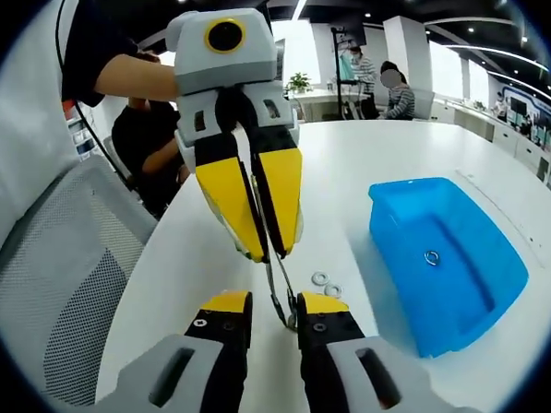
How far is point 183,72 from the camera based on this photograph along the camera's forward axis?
4.05 inches

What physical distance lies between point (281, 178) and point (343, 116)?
236.8 cm

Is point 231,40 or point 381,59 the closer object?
point 231,40

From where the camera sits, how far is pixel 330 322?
0.074 m

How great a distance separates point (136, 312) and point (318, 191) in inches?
11.23

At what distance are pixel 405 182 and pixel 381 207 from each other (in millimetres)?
53

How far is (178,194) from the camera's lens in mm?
344

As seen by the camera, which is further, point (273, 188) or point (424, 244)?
point (424, 244)

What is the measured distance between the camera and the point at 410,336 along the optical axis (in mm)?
97

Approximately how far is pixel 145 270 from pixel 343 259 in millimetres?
230

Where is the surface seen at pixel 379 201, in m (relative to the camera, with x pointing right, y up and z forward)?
(0.094, 0.004, 0.158)

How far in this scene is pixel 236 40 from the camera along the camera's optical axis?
0.095 meters

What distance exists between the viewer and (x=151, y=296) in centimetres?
16.2

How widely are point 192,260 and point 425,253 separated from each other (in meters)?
0.255

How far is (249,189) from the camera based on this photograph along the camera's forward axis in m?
0.084

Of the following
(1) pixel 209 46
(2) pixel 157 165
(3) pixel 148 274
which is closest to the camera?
(1) pixel 209 46

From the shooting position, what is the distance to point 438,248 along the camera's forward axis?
15.2cm

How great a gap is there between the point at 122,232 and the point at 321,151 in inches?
16.24

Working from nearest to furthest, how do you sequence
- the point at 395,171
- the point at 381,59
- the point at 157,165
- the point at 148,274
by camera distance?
1. the point at 148,274
2. the point at 395,171
3. the point at 157,165
4. the point at 381,59

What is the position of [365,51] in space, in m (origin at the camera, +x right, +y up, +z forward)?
(1.974, 3.395, 2.889)

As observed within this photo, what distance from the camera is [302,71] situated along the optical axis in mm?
3393

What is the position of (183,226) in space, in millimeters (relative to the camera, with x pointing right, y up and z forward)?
(-133, -29, 258)

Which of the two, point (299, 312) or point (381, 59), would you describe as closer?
point (299, 312)
